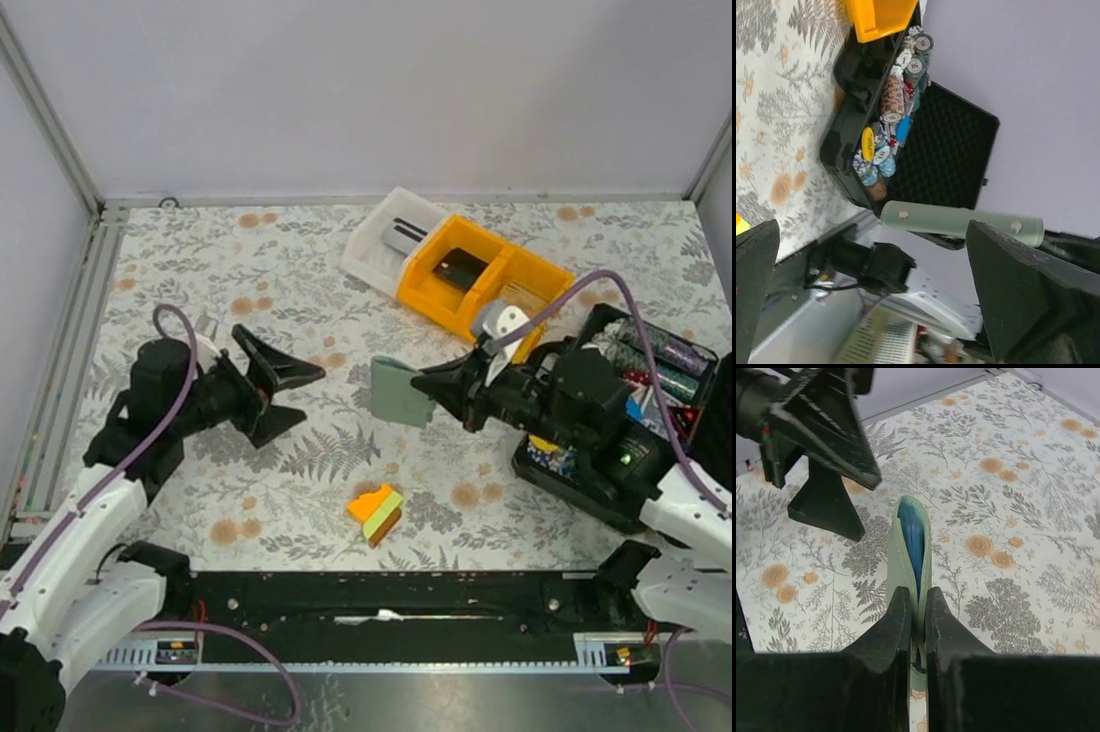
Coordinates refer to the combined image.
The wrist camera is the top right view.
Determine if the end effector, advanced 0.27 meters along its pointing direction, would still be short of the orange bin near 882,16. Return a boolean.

true

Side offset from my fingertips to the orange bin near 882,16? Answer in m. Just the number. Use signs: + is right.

+0.007

